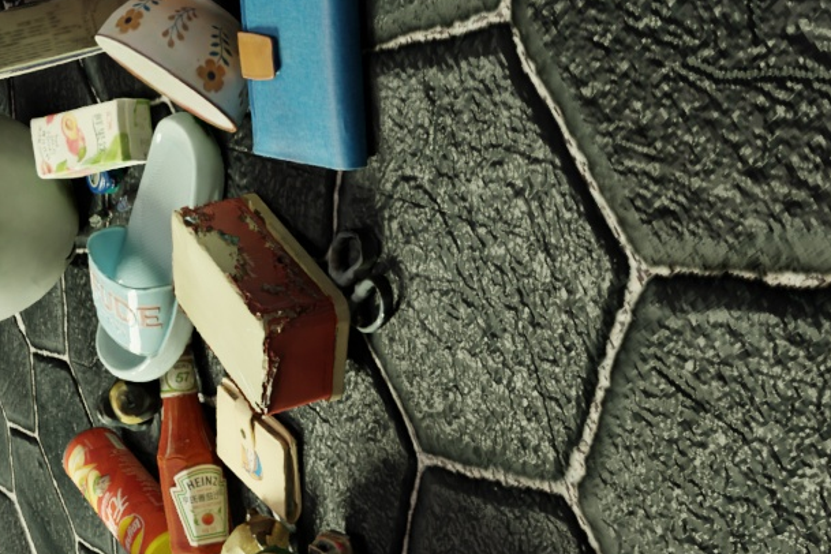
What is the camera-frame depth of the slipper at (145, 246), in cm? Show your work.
Opposite edges: (182, 111), (119, 380)
Physical span across the line of sight ≈ 22.2 cm
Span in the image = √((182 − 119)² + (380 − 111)²) = 276 px
Focal length ≈ 1250 px
Depth = focal length × physical span / span in the image = 1250 × 22.2 / 276 = 100.5 cm
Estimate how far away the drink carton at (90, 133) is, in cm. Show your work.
Opposite edges: (32, 152), (152, 126)
Physical span across the line of sight ≈ 10.5 cm
Span in the image = √((152 − 32)² + (152 − 126)²) = 123 px
Depth = focal length × physical span / span in the image = 1250 × 10.5 / 123 = 106.7 cm
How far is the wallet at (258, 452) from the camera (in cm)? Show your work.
Opposite edges: (224, 377), (292, 526)
Physical span across the line of sight ≈ 13.3 cm
Span in the image = √((292 − 224)² + (526 − 377)²) = 164 px
Depth = focal length × physical span / span in the image = 1250 × 13.3 / 164 = 101.4 cm
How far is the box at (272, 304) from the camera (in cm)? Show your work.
Opposite edges: (197, 206), (331, 398)
Physical span across the line of sight ≈ 16.3 cm
Span in the image = √((331 − 197)² + (398 − 206)²) = 234 px
Depth = focal length × physical span / span in the image = 1250 × 16.3 / 234 = 87.1 cm
